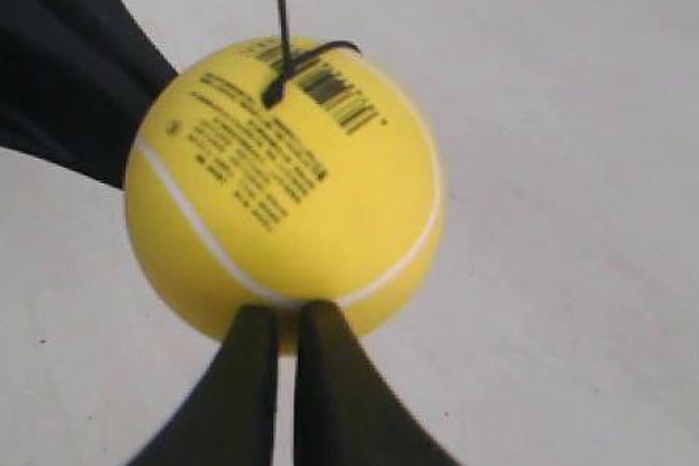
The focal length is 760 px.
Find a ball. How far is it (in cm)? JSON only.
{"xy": [292, 202], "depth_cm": 11.5}
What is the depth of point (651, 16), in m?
0.516
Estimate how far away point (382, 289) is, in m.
0.119
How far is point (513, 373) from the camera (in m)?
0.280
